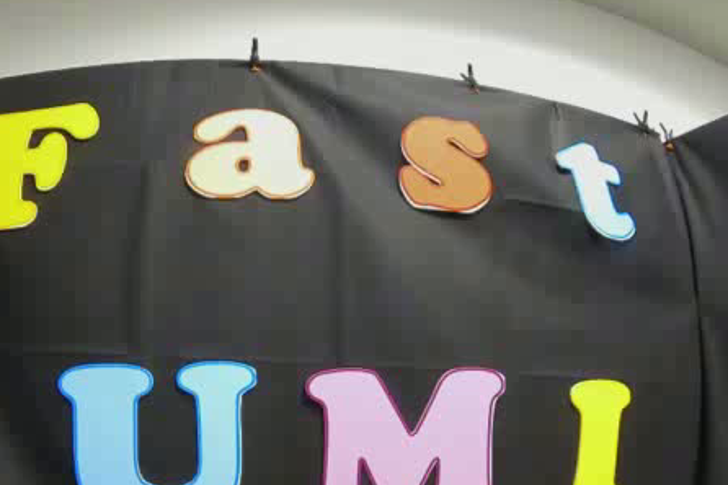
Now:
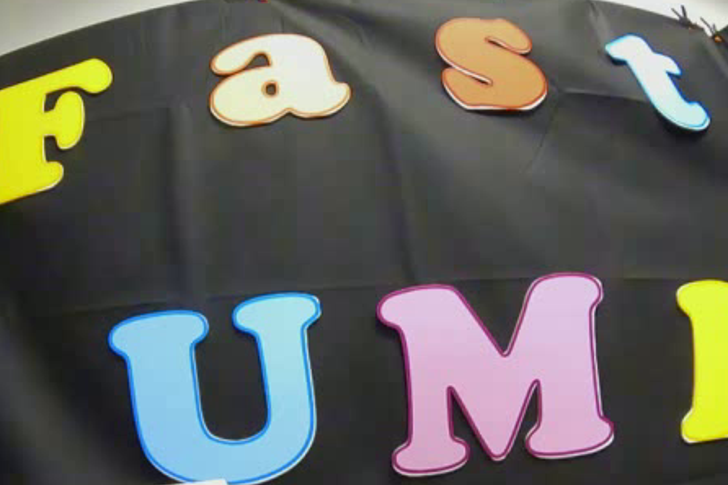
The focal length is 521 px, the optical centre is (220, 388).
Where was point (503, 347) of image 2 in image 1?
[411, 427]
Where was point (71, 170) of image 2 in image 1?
[44, 212]
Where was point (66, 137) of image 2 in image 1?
[45, 179]
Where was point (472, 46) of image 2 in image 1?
[433, 146]
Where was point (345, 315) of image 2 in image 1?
[277, 387]
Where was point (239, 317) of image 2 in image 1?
[182, 378]
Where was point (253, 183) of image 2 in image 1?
[213, 253]
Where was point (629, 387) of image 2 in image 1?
[518, 468]
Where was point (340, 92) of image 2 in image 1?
[305, 177]
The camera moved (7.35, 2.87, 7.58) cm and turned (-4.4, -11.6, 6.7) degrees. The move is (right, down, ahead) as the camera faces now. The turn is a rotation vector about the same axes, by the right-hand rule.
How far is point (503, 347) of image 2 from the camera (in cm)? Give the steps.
Match in image 1: (411, 427)
Lens distortion: too large to triangulate
Depth ~ 67.1 cm
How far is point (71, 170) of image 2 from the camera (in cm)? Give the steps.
Match in image 1: (44, 212)
Lens distortion: too large to triangulate
Depth ~ 80.5 cm
